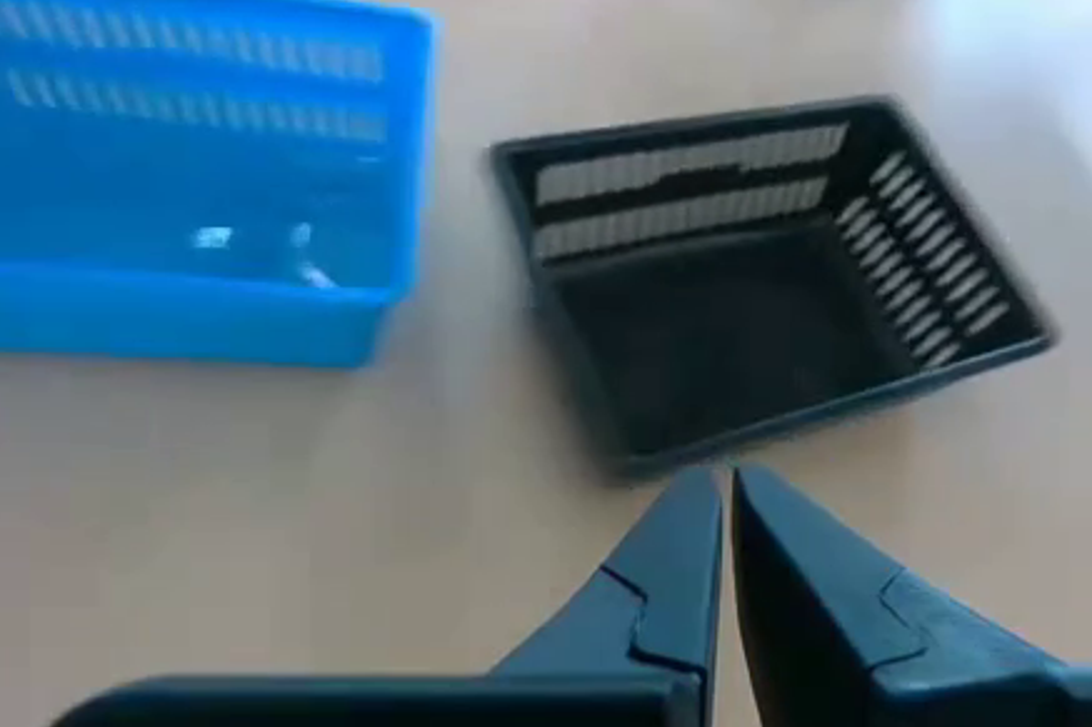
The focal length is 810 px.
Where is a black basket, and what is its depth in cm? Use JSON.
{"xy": [778, 288], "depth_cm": 30.8}
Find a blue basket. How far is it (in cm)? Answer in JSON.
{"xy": [151, 128], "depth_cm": 27.0}
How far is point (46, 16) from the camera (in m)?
0.237
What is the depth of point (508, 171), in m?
0.245
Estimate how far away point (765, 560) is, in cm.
8.6
